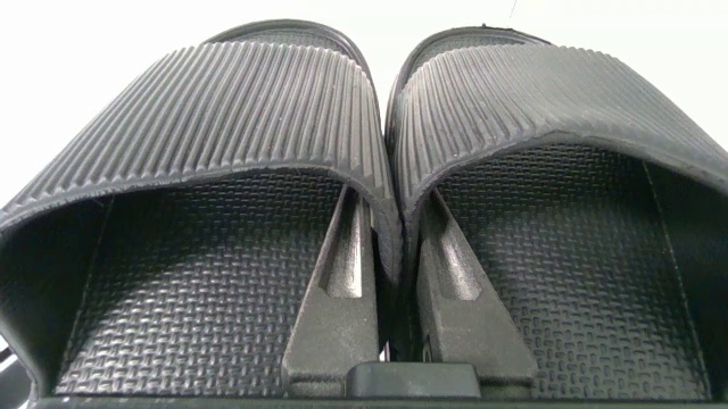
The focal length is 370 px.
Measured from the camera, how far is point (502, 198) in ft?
0.349

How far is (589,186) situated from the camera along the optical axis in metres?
0.110

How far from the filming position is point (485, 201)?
0.106m

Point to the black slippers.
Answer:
(228, 125)

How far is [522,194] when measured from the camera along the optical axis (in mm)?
107

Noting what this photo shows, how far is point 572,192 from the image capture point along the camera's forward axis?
0.361ft

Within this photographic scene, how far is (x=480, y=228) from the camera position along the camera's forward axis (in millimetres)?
102

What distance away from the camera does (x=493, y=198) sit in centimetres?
10.6
